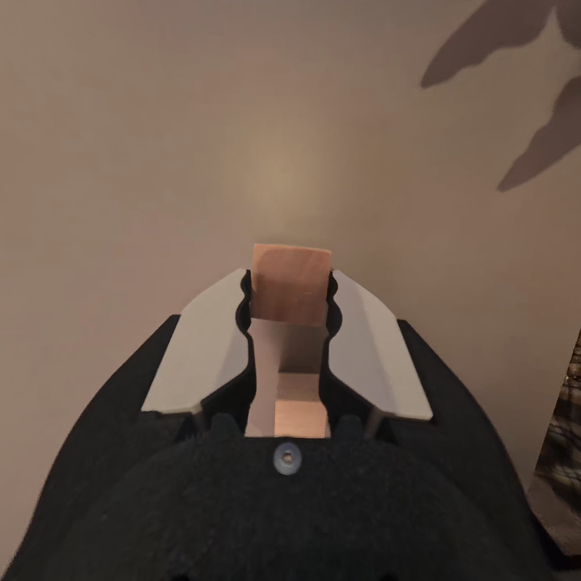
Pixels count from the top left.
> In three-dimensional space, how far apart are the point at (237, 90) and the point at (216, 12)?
The distance separating the point at (237, 90) and the point at (216, 12) is roughly 4.5 cm.
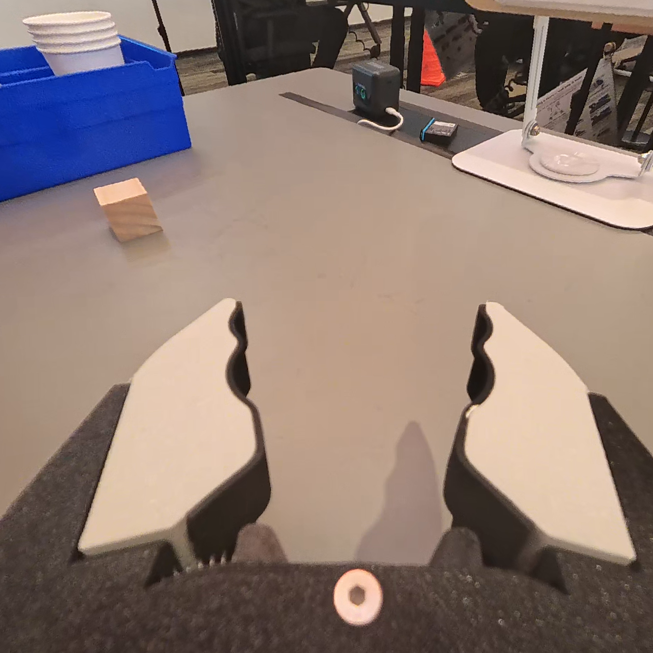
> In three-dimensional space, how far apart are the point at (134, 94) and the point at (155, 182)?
The distance separating the point at (134, 94) and the point at (155, 182) is roughly 9.7 cm.
